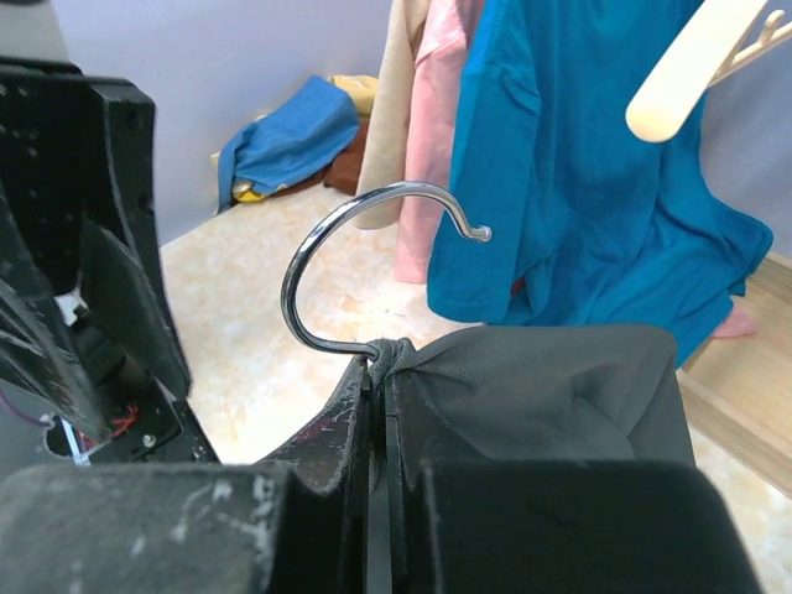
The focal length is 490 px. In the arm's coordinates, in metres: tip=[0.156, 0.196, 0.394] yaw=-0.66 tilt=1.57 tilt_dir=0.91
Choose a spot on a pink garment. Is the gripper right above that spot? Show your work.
Pink garment: pixel (452, 19)
Going straight down, the gripper lands at: (432, 592)
Error right in the image ≈ 0.040 m
Error up in the image ≈ 0.249 m
Image right, in the arm's axes = (cos(yaw), sin(yaw)) = (cos(-0.66), sin(-0.66)) = (0.790, -0.613)
Image up, in the arm's axes = (-sin(yaw), cos(yaw)) = (0.613, 0.790)
Move = error right × image right + error up × image up = 0.040 × (0.790, -0.613) + 0.249 × (0.613, 0.790) = (0.184, 0.172) m
Goal = tip + move = (0.156, 0.196) + (0.184, 0.172) = (0.340, 0.368) m
Length of the move = √(0.184² + 0.172²) = 0.252 m
Lined up (within 0.02 m)? 0.252 ≥ 0.02, so no
